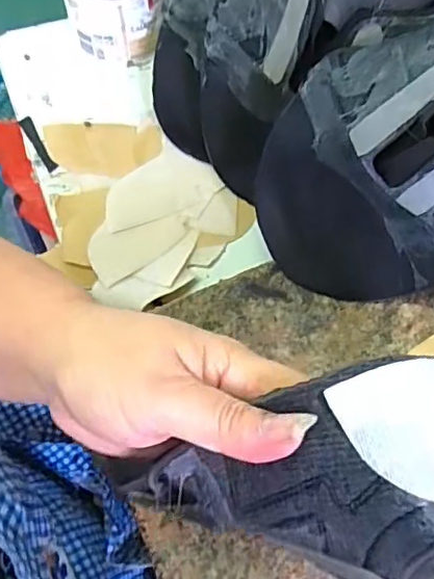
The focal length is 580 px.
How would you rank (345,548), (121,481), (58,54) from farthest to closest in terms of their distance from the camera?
(58,54)
(121,481)
(345,548)

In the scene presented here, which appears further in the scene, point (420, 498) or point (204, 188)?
point (204, 188)

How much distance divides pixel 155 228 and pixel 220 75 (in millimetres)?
134

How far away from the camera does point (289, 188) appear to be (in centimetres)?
40.8

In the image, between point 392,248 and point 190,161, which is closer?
point 392,248

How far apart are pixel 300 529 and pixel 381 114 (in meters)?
0.254

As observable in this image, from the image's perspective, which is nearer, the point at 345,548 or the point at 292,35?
the point at 345,548

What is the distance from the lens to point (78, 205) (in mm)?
488

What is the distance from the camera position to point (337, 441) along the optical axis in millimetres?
200

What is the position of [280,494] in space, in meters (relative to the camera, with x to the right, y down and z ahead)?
(0.024, 0.076, 0.223)

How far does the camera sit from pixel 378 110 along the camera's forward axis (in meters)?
0.361

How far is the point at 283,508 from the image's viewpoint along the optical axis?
0.226 meters

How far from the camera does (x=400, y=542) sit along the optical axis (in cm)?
19.8

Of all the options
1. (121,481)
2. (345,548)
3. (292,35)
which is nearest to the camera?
(345,548)

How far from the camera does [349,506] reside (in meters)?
0.205

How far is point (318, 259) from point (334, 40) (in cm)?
16.5

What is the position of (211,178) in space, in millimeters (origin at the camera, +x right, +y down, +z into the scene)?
(-4, -96, 495)

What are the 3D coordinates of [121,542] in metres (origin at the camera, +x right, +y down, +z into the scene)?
(-0.065, 0.174, 0.428)

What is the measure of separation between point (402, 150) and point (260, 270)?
13.4cm

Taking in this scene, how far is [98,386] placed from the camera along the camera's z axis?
0.216 m

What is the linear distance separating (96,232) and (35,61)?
0.745 feet

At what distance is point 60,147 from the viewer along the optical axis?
20.50 inches

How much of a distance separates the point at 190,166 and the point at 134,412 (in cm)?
32.7
